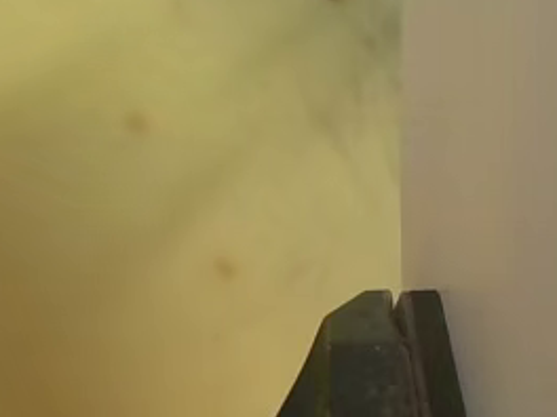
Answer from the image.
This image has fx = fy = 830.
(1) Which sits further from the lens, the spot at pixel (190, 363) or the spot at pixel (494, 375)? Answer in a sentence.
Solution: Depth comparison of the spot at pixel (494, 375) and the spot at pixel (190, 363): the farther is the spot at pixel (190, 363).
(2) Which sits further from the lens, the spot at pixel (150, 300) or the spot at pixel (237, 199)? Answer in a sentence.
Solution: Depth comparison of the spot at pixel (237, 199) and the spot at pixel (150, 300): the farther is the spot at pixel (237, 199).
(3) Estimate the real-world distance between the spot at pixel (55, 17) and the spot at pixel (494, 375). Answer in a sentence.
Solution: The vector from the spot at pixel (55, 17) to the spot at pixel (494, 375) has a length of 14.5 centimetres.
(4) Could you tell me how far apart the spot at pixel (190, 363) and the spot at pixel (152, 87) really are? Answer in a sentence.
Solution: Measured point to point, the spot at pixel (190, 363) and the spot at pixel (152, 87) are 6.6 centimetres apart.
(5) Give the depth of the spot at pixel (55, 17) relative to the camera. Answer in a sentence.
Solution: The scene depth at the spot at pixel (55, 17) is 18.0 centimetres.
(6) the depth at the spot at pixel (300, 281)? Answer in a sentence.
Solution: The spot at pixel (300, 281) is at a depth of 19.7 centimetres.
